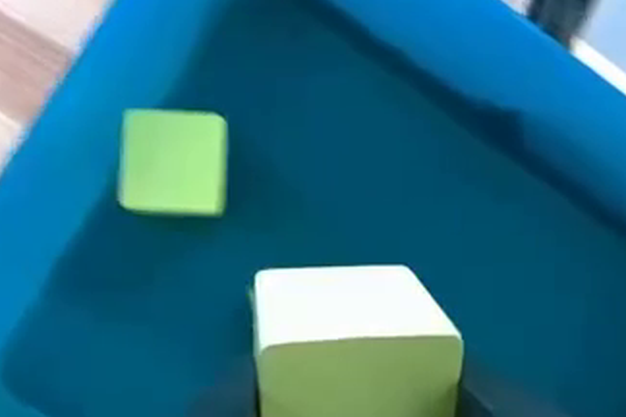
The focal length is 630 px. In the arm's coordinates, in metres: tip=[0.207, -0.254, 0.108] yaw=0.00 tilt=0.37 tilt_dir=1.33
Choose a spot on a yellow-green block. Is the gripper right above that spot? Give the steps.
Yellow-green block: pixel (360, 350)
Going straight down, the gripper lands at: (348, 379)
Offset right in the image ≈ -0.002 m
Offset up in the image ≈ 0.007 m
Image right, in the arm's axes = (cos(yaw), sin(yaw)) = (cos(0.00), sin(0.00)) = (1.000, 0.000)
Image up, in the arm's axes = (-sin(yaw), cos(yaw)) = (0.000, 1.000)
Move = offset right · image right + offset up · image up = -0.002 · (1.000, 0.000) + 0.007 · (0.000, 1.000) = (-0.002, 0.007) m
Target = tip + move = (0.207, -0.254) + (-0.002, 0.007) = (0.205, -0.247) m
Distance to move = √((-0.002)² + 0.007²) = 0.007 m
Lined up (within 0.02 m)? 0.007 < 0.02, so yes
